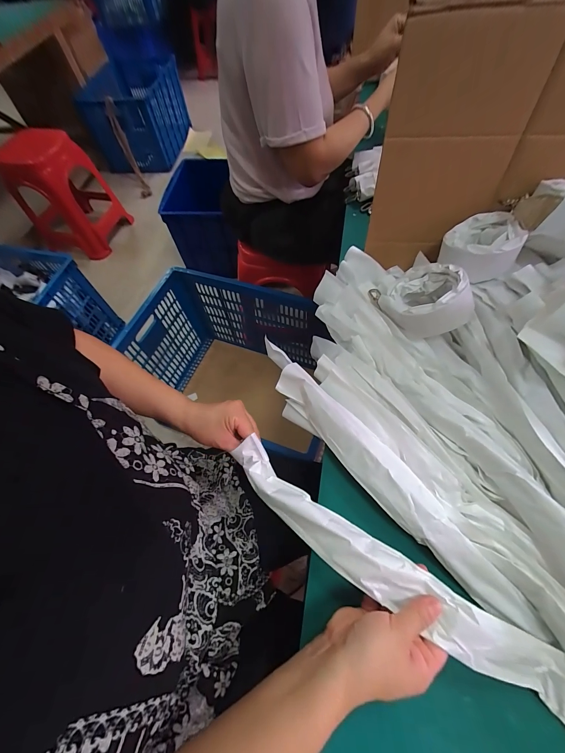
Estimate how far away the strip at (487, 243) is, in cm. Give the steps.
Endpoints: (512, 215), (470, 282)
Actual size ≈ 10.8 cm
Size in pixels = sqrt((512 - 470)^2 + (282 - 215)^2) = 79 px
Focal length ≈ 290 px
Distance from the camera = focal length * actual size / size in pixels = 290 * 10.8 / 79 = 39.6 cm
